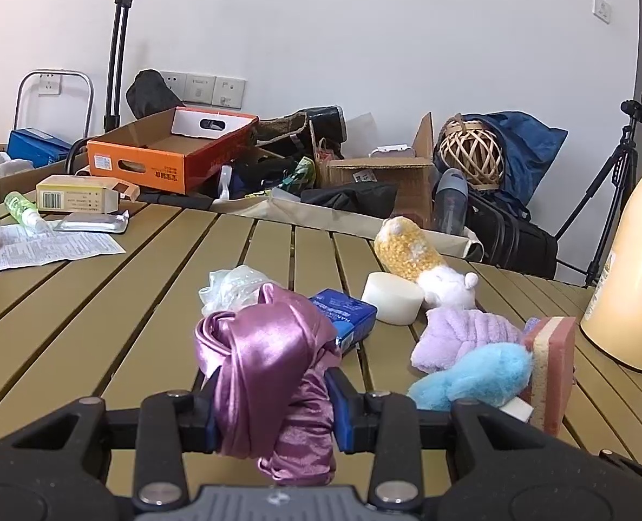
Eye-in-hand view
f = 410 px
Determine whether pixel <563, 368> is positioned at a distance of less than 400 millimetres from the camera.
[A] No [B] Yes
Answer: B
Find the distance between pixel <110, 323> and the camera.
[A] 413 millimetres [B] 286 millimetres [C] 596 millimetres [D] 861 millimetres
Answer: B
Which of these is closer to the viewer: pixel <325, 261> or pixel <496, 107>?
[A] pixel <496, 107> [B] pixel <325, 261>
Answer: B
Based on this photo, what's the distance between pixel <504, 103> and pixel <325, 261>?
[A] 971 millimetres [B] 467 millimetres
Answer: A
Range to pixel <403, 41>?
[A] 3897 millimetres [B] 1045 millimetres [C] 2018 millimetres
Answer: B
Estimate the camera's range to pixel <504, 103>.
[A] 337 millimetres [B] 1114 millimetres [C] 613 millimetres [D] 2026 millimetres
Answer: B
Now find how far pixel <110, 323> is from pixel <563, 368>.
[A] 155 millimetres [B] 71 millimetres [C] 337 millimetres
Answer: C
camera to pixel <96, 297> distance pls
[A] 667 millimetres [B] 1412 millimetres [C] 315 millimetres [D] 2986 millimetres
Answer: C
